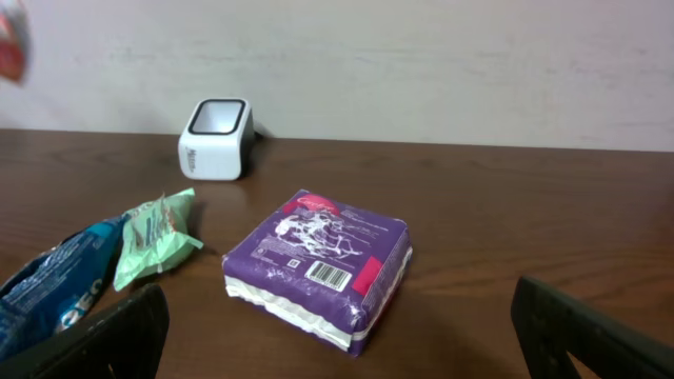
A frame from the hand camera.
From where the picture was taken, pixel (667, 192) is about 18.0 inches away.
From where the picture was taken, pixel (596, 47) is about 19.5 inches away.
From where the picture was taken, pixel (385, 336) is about 11.0 inches away.
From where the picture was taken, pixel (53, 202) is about 17.8 inches away.
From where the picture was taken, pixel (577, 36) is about 19.3 inches away.
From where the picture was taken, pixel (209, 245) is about 14.8 inches away.
